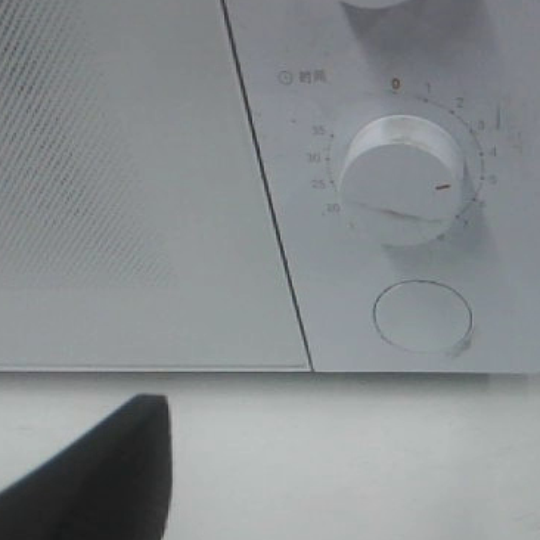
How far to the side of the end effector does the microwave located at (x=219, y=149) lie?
The left/right gap between the gripper fingers and the microwave located at (x=219, y=149) measures 5.2 cm left.
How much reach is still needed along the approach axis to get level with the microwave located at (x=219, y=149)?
Looking down the gripper's axis, the fingertips are behind the microwave located at (x=219, y=149) by 13.2 cm.
